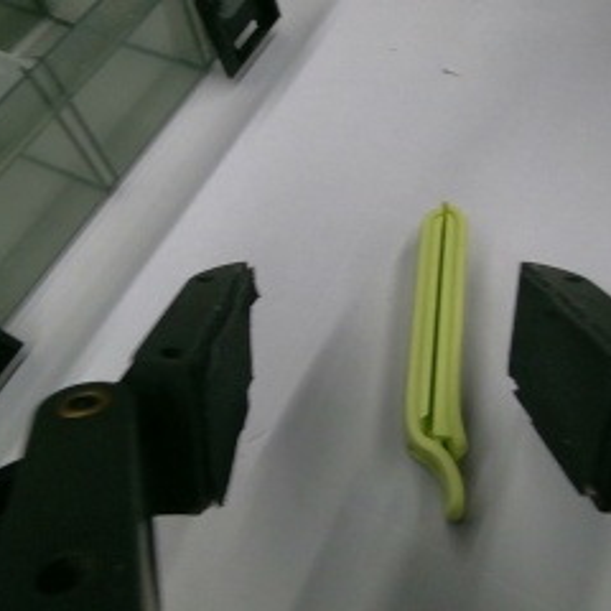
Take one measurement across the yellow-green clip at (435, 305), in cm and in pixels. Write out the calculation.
Physical size ≈ 5.8 cm
Endpoints: (434, 212), (437, 474)
Apparent size = √((437 - 434)² + (474 - 212)²) = 262 px
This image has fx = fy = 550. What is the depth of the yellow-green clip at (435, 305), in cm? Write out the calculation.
Depth = focal length · physical size / apparent size = 550 · 5.8 / 262 = 12.2 cm
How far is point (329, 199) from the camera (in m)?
0.144
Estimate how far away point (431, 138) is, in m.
0.152
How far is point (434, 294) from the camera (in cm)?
12.1
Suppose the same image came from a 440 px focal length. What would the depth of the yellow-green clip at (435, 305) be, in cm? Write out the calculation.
Depth = focal length · physical size / apparent size = 440 · 5.8 / 262 = 9.7 cm
